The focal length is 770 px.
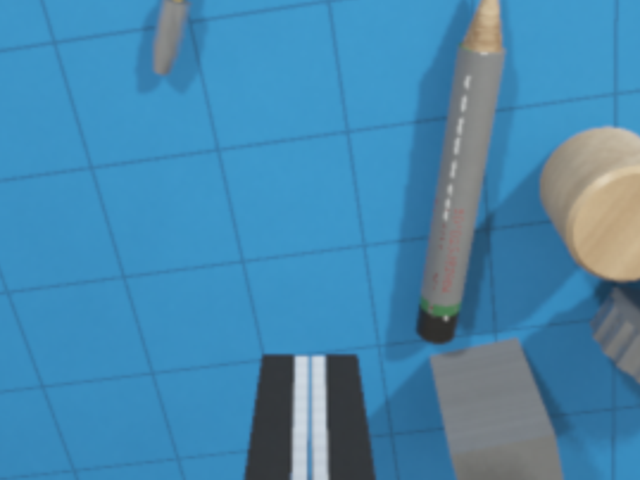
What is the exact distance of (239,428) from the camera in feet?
0.896

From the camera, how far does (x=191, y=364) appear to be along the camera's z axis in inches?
10.23

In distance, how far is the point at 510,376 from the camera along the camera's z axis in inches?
9.45

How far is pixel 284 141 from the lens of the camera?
0.725 feet

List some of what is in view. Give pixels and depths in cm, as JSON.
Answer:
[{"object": "block", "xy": [500, 445], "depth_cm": 21.8}, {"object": "cylinder", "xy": [617, 205], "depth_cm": 19.8}, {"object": "marker", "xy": [462, 169], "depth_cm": 21.2}, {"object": "plug", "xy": [174, 10], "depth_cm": 19.5}]

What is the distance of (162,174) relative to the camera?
226 millimetres

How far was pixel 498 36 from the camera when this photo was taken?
0.646 feet

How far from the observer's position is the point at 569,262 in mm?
241
